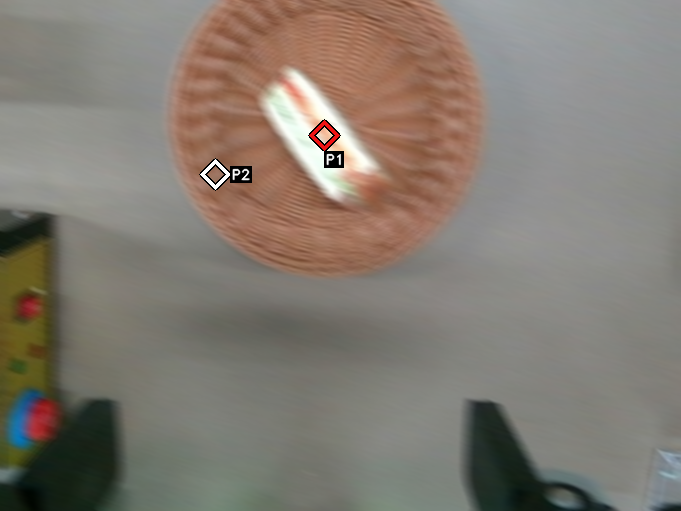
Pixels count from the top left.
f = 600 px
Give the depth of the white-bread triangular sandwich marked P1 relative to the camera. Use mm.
519

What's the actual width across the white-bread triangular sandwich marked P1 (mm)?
51

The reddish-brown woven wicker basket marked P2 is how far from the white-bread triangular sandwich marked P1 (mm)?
138

